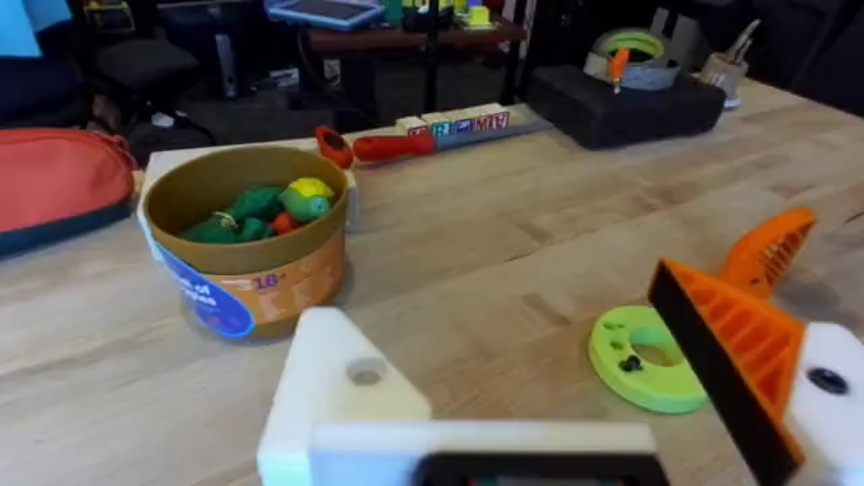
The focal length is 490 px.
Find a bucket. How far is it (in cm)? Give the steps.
Position in the image: (250, 282)
Opposite edges: (158, 243), (343, 243)
Apparent size = 343 - 158 = 185 px
Actual size ≈ 12.0 cm
Distance = focal length × actual size / apparent size = 490 × 12.0 / 185 = 31.8 cm
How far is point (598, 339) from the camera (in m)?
0.363
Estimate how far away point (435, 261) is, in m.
0.458
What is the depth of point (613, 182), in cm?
59.0
